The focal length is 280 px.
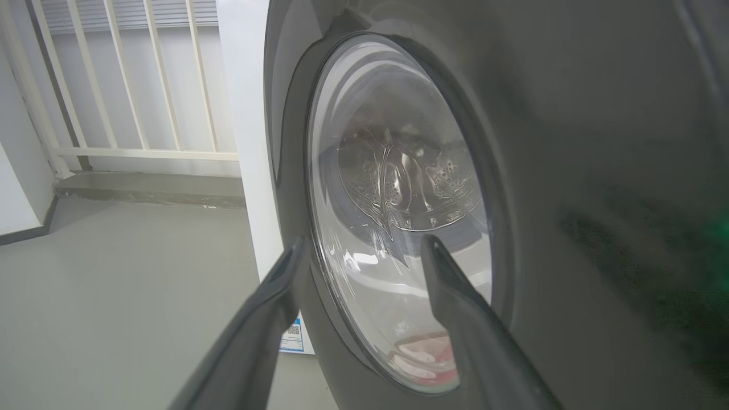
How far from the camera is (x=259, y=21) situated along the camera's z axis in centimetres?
35.3

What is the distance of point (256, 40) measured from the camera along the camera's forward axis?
0.364 metres

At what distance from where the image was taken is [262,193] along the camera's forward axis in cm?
44.7

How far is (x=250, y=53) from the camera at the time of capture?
371mm

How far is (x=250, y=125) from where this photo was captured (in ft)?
1.325
